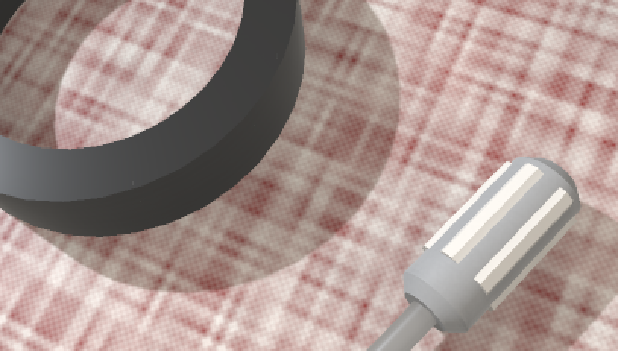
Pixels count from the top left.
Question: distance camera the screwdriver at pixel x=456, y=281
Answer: Roughly 15.2 centimeters.

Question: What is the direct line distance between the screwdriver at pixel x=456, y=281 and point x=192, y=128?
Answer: Roughly 6.4 centimeters.

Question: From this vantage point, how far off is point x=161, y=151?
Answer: Roughly 16.1 centimeters.

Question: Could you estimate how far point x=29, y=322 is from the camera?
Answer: Roughly 17.3 centimeters.

